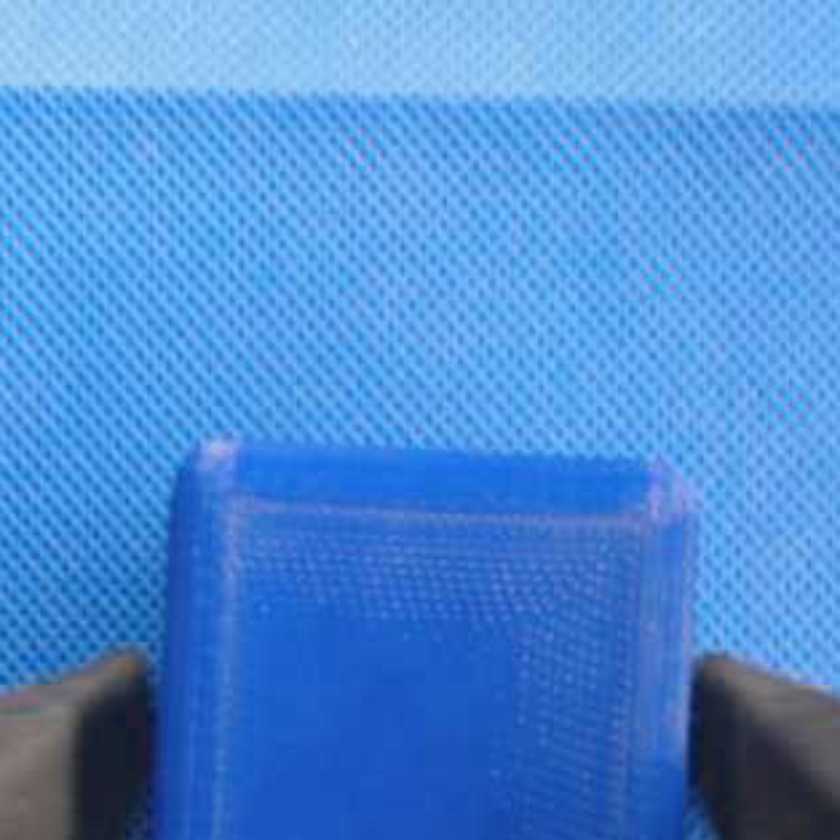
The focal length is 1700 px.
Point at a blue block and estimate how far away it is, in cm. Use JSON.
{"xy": [429, 718], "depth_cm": 13.7}
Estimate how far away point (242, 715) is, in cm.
13.6
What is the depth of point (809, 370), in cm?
18.0
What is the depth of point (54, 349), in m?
0.180
